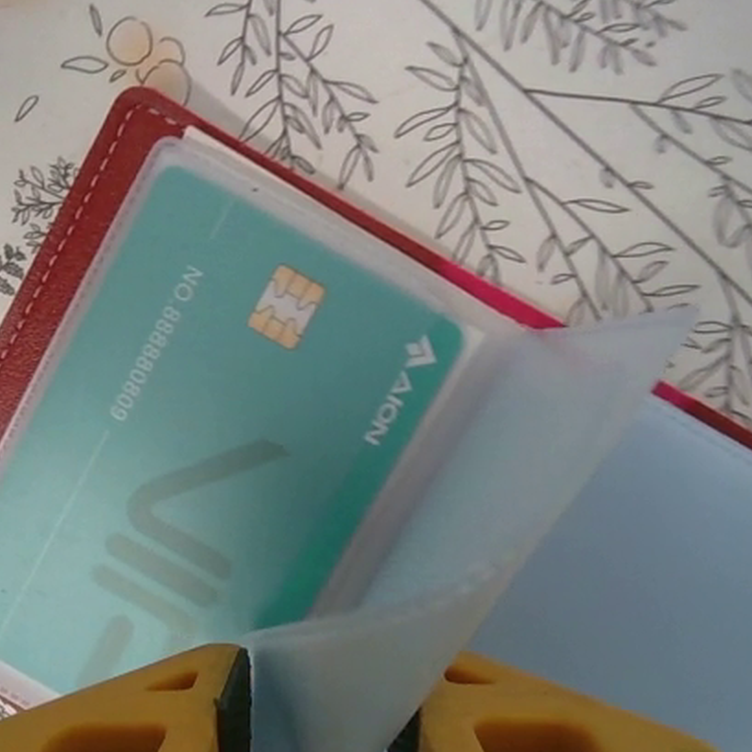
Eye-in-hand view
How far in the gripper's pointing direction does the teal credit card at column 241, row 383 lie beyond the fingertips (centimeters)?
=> ~4 centimeters.
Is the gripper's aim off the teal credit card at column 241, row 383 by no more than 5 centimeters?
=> Yes.
